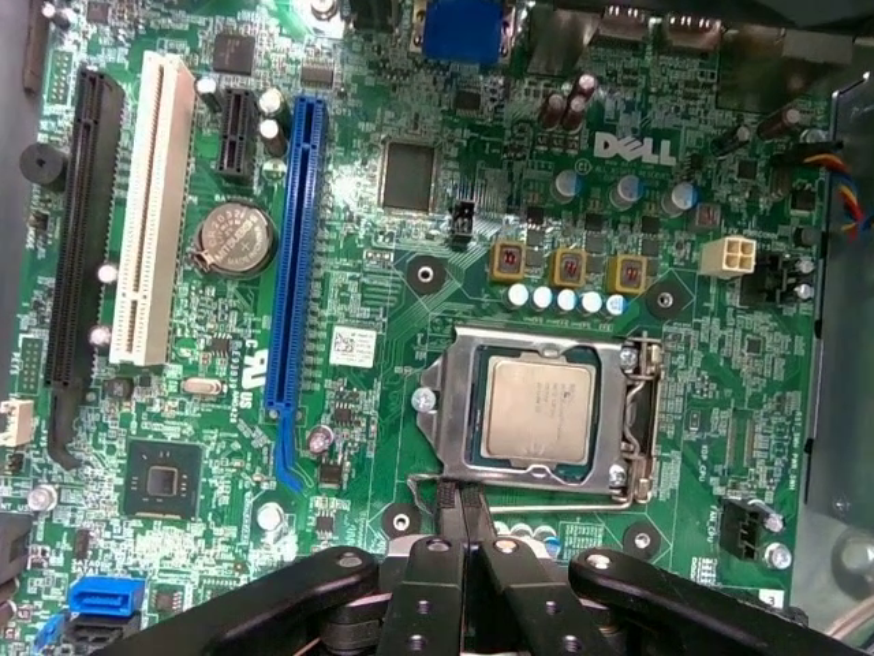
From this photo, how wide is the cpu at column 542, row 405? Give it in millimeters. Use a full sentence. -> The width across the cpu at column 542, row 405 works out to 32 millimeters.
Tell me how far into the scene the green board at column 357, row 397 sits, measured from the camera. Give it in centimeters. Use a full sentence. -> The depth of the green board at column 357, row 397 is 16.4 centimeters.
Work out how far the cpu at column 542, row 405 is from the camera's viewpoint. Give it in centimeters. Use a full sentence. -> From the lens, the cpu at column 542, row 405 is about 16.1 centimeters away.
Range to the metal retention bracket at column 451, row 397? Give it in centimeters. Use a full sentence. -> The estimated depth of the metal retention bracket at column 451, row 397 from the camera is 16.2 centimeters.
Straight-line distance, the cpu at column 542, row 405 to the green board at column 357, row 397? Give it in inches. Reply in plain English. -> Straight-line distance, the cpu at column 542, row 405 to the green board at column 357, row 397: 2.2 inches.
